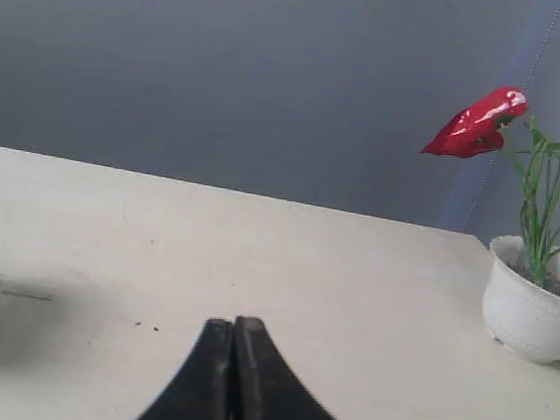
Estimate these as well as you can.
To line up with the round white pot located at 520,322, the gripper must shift right.
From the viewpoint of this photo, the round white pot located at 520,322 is 47 cm away.
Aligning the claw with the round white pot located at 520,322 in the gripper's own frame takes 27 cm to the right and 18 cm down.
